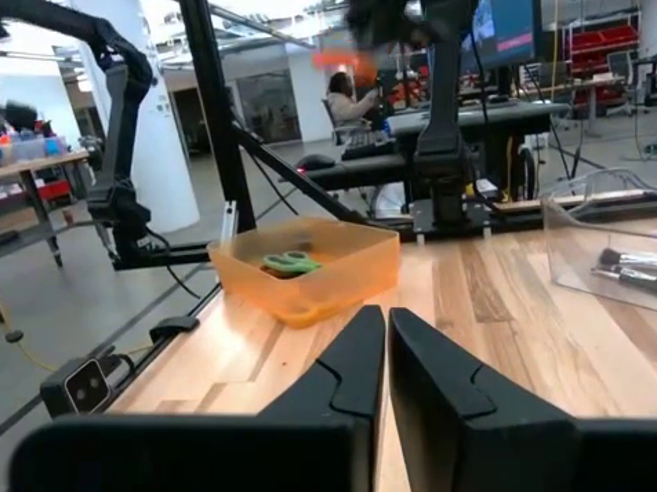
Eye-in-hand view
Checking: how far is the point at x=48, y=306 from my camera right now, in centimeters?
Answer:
316.0 centimeters
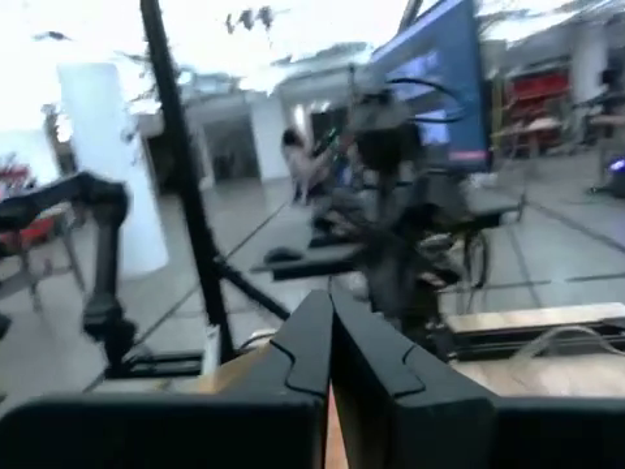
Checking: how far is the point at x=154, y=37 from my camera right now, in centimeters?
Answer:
67.1 centimeters
